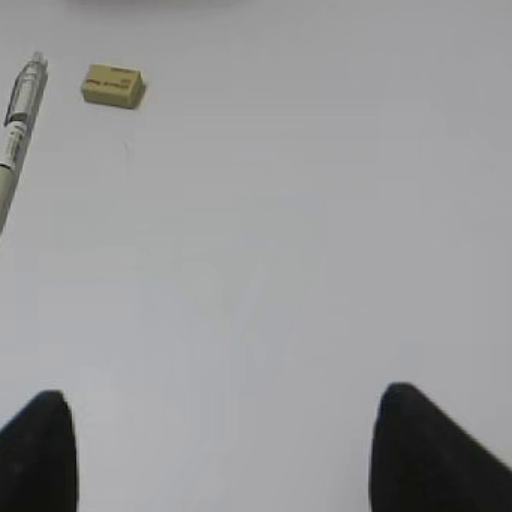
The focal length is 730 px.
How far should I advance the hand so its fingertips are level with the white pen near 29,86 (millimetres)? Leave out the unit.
360
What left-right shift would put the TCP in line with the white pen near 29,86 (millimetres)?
left: 112
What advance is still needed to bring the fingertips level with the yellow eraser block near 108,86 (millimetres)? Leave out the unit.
342
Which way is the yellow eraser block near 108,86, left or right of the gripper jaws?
left
